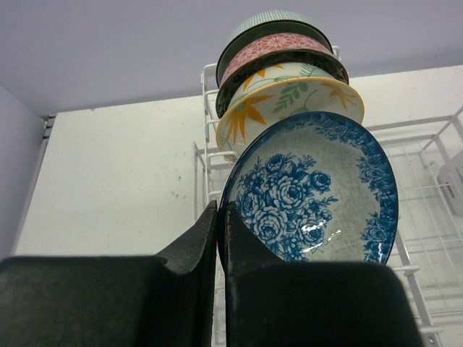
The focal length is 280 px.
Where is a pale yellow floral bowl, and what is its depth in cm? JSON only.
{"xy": [269, 104], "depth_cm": 20.6}
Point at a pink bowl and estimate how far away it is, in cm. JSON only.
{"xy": [283, 41], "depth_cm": 21.3}
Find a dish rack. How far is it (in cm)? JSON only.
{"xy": [427, 256], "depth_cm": 43.2}
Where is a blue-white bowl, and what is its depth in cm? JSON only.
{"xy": [312, 187], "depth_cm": 19.3}
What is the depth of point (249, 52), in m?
0.220
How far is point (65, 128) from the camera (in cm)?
64.2
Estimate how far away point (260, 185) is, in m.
0.182
